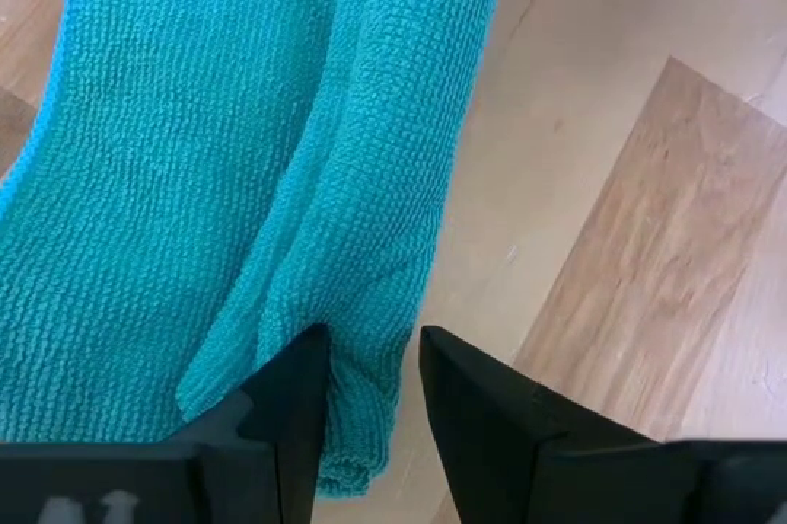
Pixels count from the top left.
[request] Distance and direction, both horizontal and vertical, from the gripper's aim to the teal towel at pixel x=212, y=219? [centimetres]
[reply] 3.6 to the left and 2.8 up
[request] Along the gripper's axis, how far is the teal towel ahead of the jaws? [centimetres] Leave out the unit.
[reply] 1.0
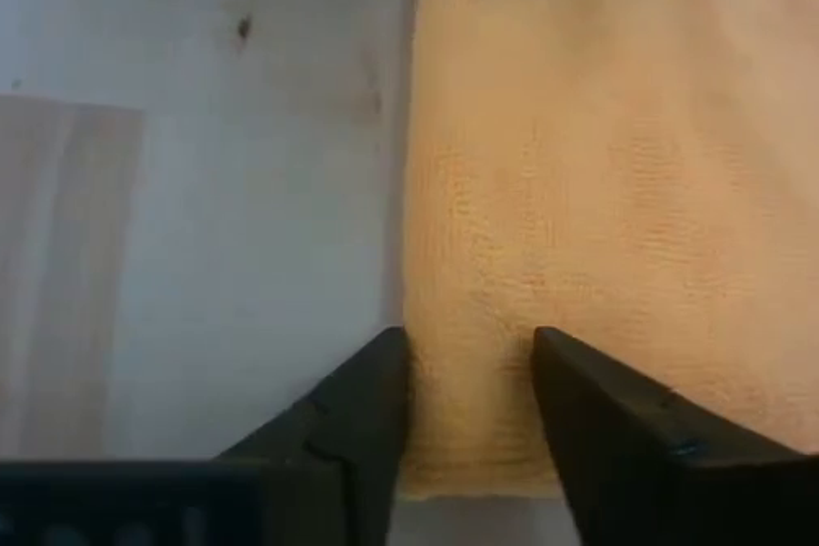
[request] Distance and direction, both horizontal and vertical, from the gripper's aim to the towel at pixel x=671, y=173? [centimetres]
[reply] 5.1 to the right and 2.9 up
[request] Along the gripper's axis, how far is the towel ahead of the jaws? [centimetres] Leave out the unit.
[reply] 3.3
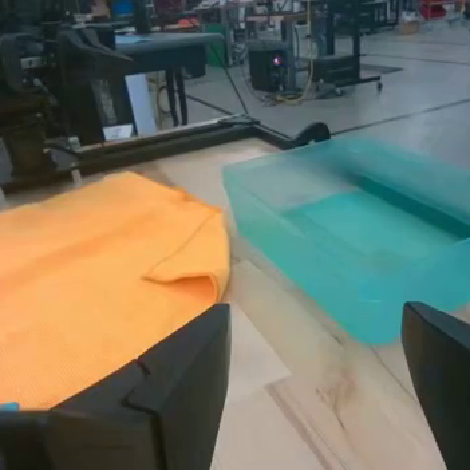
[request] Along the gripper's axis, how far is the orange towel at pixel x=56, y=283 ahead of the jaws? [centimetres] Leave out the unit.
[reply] 26.6
